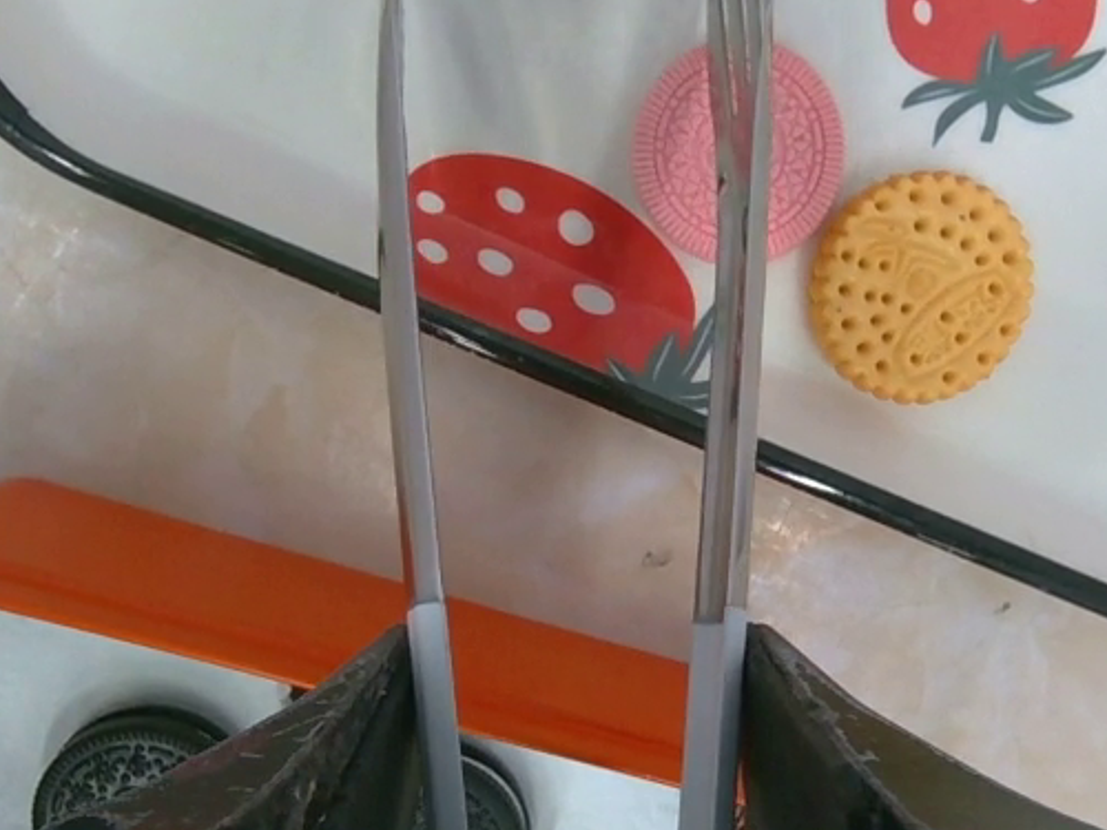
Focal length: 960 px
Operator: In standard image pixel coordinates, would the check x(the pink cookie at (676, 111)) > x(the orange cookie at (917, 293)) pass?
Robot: no
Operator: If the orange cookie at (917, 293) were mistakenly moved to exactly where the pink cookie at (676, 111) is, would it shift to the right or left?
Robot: left
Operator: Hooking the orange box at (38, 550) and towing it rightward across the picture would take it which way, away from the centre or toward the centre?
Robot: toward the centre
